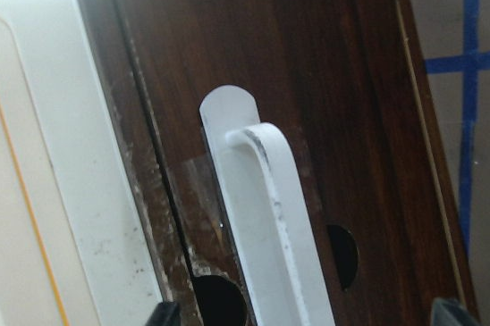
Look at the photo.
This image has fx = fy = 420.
**Question:** Is the handle at <261, 190> at a distance of less than 2.6 centimeters from the tips of the gripper fingers?
**Answer:** nope

